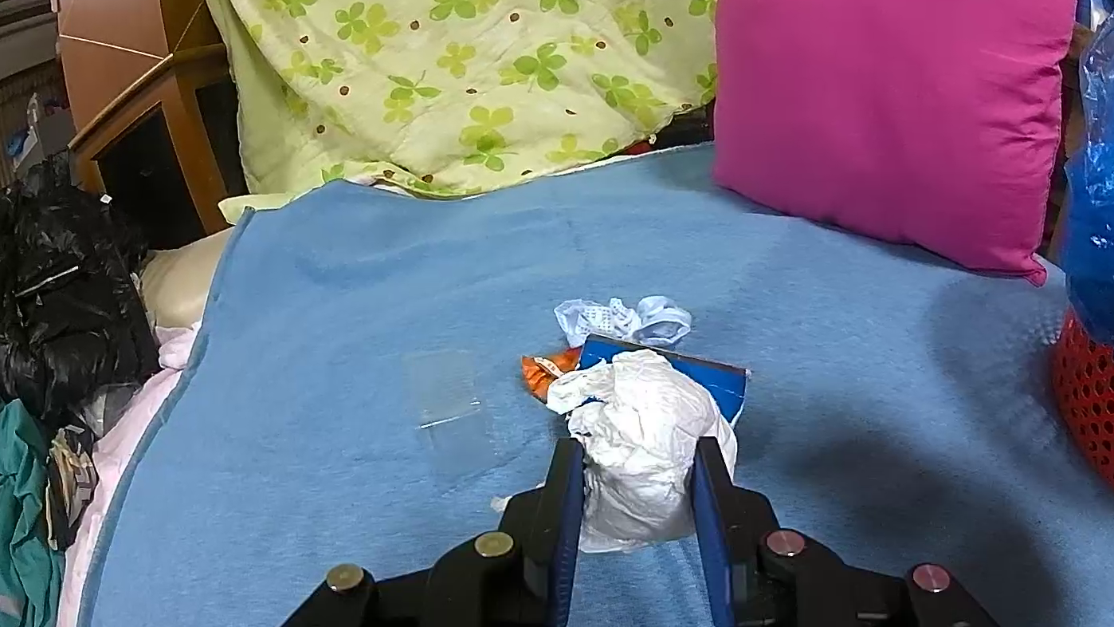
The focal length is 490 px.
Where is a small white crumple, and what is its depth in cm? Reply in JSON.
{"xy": [647, 418], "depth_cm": 11.2}
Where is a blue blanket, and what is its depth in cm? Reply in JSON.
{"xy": [900, 428], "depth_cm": 24.8}
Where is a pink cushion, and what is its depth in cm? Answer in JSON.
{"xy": [895, 25], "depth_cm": 28.4}
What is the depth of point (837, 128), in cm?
36.0
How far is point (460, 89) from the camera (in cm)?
78.2
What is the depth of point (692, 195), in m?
0.55
